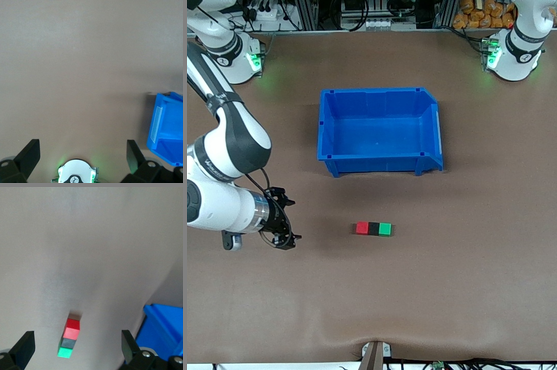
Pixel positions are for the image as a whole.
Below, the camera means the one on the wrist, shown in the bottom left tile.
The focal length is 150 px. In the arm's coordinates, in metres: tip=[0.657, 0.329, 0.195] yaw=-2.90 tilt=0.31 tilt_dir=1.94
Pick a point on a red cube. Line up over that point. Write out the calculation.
Red cube: pixel (72, 328)
Where the gripper would land: (78, 269)
Offset right in the image ≈ -0.019 m
Offset up in the image ≈ -0.140 m
Image right, in the arm's axes = (cos(yaw), sin(yaw)) = (cos(-2.90), sin(-2.90)) = (-0.971, -0.239)
Image up, in the arm's axes = (-sin(yaw), cos(yaw)) = (0.239, -0.971)
Move = offset right × image right + offset up × image up = -0.019 × (-0.971, -0.239) + (-0.140) × (0.239, -0.971) = (-0.015, 0.140) m
Target = tip + move = (0.657, 0.329) + (-0.015, 0.140) = (0.642, 0.469) m
Distance to move = √((-0.015)² + 0.140²) = 0.141 m
Already lined up (within 0.02 m)? 0.141 ≥ 0.02, so no
